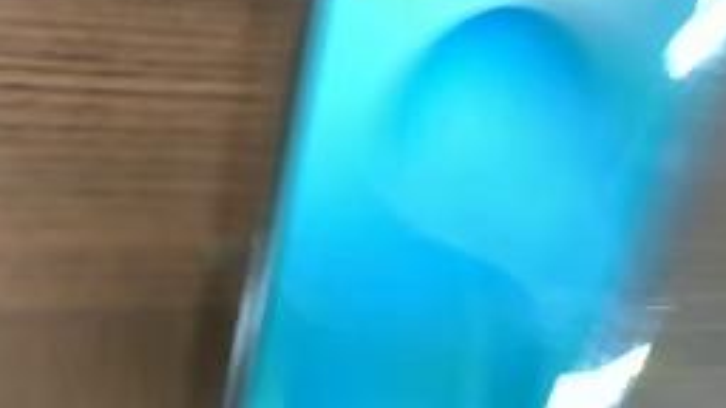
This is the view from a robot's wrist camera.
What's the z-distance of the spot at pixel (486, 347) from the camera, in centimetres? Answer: 18.0 centimetres
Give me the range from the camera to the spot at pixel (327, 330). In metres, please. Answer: 0.168 metres
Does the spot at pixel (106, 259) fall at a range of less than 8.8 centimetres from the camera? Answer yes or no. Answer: no
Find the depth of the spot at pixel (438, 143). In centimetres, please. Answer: 15.9 centimetres
